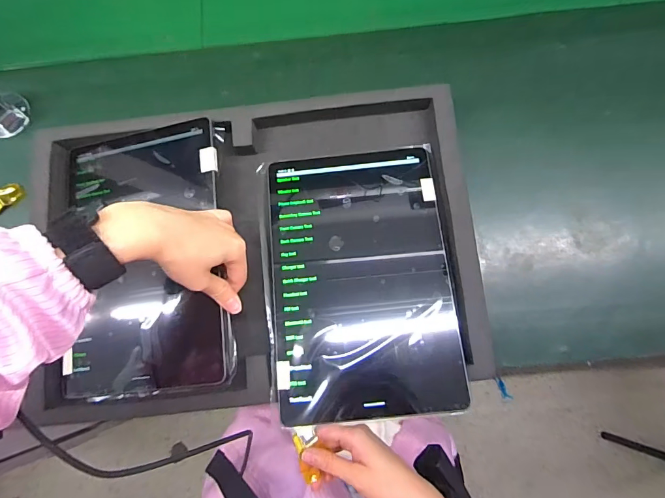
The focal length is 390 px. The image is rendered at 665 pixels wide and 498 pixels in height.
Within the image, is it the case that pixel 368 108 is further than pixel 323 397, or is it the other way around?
pixel 368 108

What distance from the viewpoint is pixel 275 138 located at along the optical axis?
0.423 metres

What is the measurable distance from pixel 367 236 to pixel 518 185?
7.49 inches

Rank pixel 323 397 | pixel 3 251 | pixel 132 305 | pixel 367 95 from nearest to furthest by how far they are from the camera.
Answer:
1. pixel 3 251
2. pixel 323 397
3. pixel 132 305
4. pixel 367 95

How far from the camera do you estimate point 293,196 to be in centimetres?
40.5

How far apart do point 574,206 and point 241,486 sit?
1.699ft

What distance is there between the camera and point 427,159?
0.414m

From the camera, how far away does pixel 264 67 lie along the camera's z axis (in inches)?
18.19

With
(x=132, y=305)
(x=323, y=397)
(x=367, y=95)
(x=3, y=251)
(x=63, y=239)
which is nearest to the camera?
(x=3, y=251)

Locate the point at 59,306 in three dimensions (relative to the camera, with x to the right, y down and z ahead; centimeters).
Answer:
(-15.6, 3.3, 22.5)

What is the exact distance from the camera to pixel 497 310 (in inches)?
16.09

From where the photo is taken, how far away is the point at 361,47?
0.448 meters

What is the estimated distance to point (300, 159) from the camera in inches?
16.45

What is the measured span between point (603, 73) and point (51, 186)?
622 millimetres

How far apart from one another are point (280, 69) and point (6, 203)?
0.349m

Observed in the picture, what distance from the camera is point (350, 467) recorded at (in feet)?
1.231

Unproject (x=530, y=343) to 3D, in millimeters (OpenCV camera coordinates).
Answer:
(202, 97, 403)

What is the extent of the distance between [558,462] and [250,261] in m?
1.044

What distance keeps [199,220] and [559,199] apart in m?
0.384

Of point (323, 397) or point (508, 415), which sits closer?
point (323, 397)

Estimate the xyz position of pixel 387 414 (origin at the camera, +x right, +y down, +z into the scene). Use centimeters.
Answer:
(4.8, 14.5, 34.8)

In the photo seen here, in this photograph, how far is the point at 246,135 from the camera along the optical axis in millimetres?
403

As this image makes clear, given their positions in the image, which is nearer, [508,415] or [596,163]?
[596,163]
